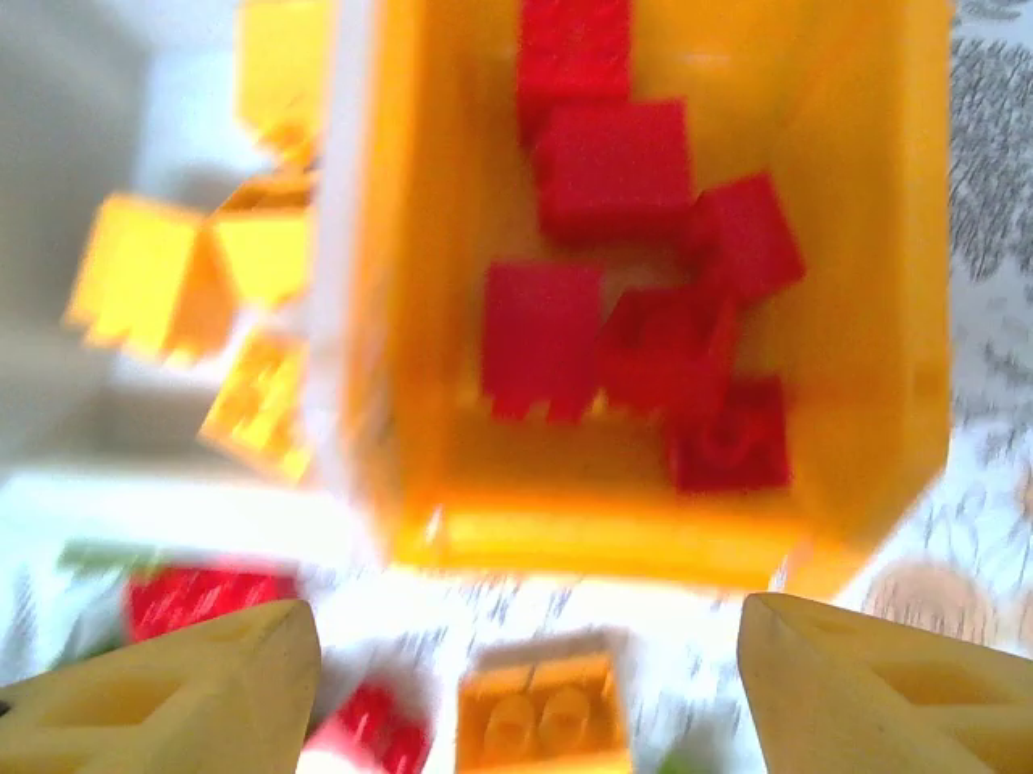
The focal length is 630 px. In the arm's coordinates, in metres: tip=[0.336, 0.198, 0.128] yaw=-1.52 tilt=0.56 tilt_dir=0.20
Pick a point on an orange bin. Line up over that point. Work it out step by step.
Orange bin: at (819, 92)
Going straight down, the gripper lands at: (550, 555)
Offset right in the image ≈ 0.076 m
Offset up in the image ≈ 0.122 m
Image right, in the arm's axes = (cos(yaw), sin(yaw)) = (cos(-1.52), sin(-1.52)) = (0.051, -0.999)
Image up, in the arm's axes = (-sin(yaw), cos(yaw)) = (0.999, 0.051)
Move = offset right * image right + offset up * image up = 0.076 * (0.051, -0.999) + 0.122 * (0.999, 0.051) = (0.126, -0.070) m
New position = tip + move = (0.336, 0.198) + (0.126, -0.070) = (0.462, 0.128) m
Length of the move = sqrt(0.126^2 + (-0.070)^2) = 0.144 m
Lined up before moving (within 0.02 m)? 0.144 >= 0.02, so no
